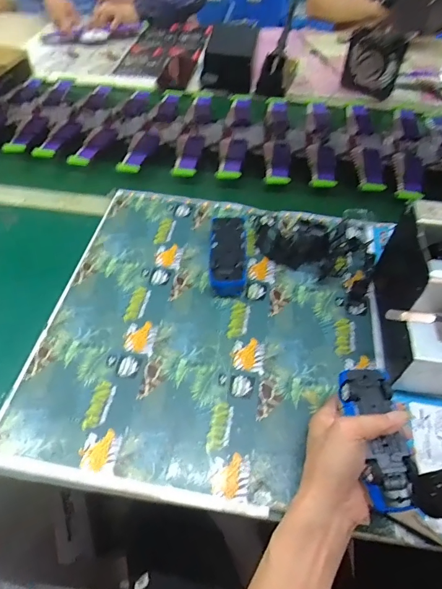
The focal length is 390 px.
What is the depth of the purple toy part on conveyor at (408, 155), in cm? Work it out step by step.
Edge pixels: (403, 110), (410, 201)
True size ≈ 17.6 cm
Size in the image = √((410 − 403)² + (201 − 110)²) = 91 px
Depth = focal length × true size ÷ size in the image = 390 × 17.6 ÷ 91 = 75.4 cm
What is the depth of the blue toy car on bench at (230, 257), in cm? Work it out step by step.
Edge pixels: (227, 216), (227, 297)
True size ≈ 11.6 cm
Size in the image = 297 − 216 = 81 px
Depth = focal length × true size ÷ size in the image = 390 × 11.6 ÷ 81 = 55.9 cm
